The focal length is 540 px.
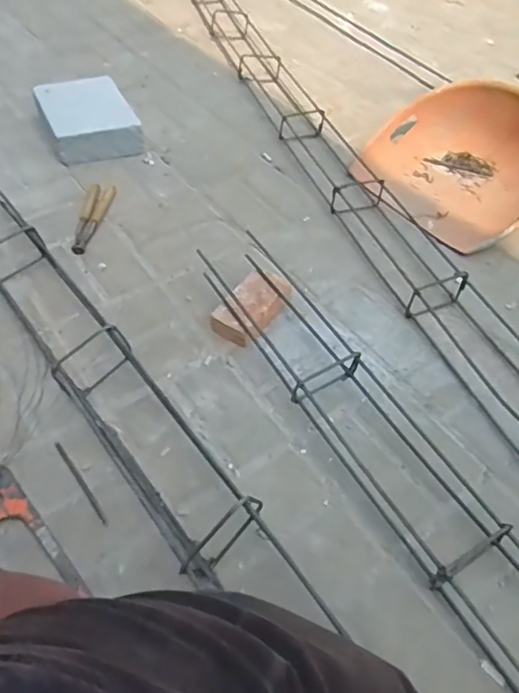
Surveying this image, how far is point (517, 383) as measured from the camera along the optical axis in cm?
91.7

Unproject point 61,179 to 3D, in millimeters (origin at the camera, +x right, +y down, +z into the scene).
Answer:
(-454, -381, 1240)

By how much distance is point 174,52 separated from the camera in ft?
5.44

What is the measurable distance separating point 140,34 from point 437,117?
998 millimetres

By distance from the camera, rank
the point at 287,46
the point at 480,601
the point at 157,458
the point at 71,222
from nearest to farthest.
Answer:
the point at 480,601
the point at 157,458
the point at 71,222
the point at 287,46

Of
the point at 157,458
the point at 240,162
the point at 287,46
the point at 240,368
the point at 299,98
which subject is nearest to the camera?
the point at 157,458

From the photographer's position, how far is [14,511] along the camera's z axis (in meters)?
0.73

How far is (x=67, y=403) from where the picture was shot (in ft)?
2.79

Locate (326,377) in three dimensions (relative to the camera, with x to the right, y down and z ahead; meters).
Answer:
(0.109, 0.051, 0.889)

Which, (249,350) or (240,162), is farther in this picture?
(240,162)

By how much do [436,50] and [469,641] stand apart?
1.72 metres

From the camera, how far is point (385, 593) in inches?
27.40

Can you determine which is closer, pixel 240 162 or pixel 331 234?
pixel 331 234

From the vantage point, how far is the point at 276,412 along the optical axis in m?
0.87

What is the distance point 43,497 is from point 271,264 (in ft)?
1.89

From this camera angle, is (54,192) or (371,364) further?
(54,192)

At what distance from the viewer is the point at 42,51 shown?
1606 millimetres

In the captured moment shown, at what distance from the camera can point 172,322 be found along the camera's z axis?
0.99m

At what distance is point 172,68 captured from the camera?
159.2 centimetres

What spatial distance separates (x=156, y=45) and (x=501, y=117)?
1.05 m

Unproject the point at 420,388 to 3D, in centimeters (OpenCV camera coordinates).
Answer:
(26.6, 7.0, 89.7)

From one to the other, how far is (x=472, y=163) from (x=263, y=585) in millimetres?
1103

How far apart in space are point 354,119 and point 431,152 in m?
0.24
